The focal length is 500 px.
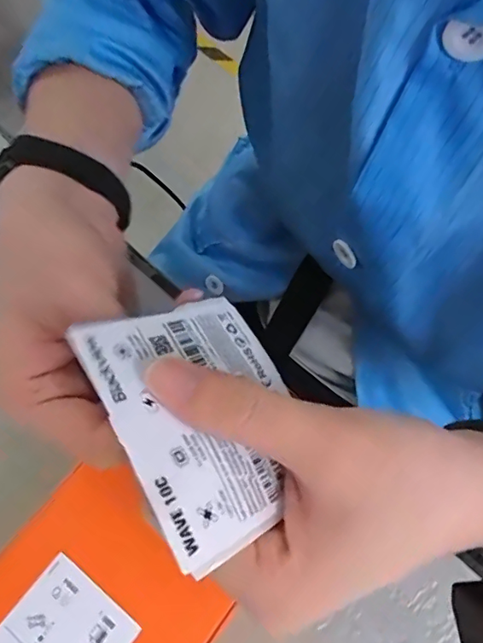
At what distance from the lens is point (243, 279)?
1.546 ft

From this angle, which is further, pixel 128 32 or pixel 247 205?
pixel 247 205

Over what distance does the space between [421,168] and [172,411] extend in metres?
0.168

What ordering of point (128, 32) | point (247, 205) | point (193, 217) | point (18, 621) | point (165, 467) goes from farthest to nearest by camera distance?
point (193, 217), point (247, 205), point (128, 32), point (18, 621), point (165, 467)

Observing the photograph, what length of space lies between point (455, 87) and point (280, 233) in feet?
0.706

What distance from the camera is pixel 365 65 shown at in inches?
8.36

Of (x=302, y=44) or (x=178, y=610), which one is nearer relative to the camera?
(x=178, y=610)

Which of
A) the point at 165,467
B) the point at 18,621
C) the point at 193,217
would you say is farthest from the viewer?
the point at 193,217

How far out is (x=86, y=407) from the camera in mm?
181

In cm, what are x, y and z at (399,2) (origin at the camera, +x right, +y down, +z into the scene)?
(6.0, -12.0, 18.8)

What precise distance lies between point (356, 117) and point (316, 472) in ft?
0.537

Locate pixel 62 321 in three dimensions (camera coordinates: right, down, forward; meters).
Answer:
(-0.069, 0.000, 0.192)

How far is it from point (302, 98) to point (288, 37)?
0.104 feet

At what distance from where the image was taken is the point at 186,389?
0.513 feet

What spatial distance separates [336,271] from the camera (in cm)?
34.5

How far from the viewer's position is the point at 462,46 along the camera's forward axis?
0.193 meters

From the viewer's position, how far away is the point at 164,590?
0.720 ft

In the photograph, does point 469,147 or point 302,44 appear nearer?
point 469,147

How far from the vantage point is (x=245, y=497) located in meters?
0.156

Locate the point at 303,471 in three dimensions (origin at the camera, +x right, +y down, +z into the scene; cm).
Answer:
(1.9, 4.5, 15.2)

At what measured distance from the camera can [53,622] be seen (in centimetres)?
21.3

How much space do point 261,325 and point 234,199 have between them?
0.120 metres

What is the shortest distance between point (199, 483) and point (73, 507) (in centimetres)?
11.1
